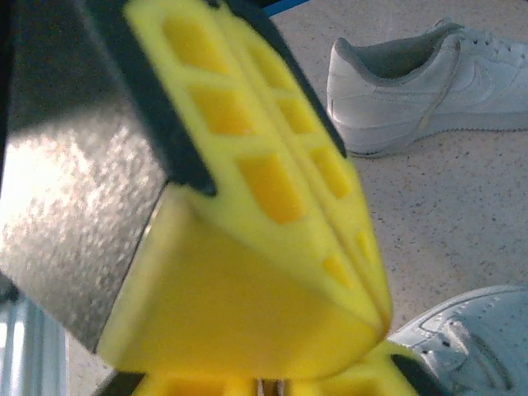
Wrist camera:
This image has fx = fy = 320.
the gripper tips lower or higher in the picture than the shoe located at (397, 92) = lower
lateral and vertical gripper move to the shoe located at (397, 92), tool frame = 11.7cm right, 3.2cm up
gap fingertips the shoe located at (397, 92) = 26.6cm
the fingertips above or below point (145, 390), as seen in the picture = above
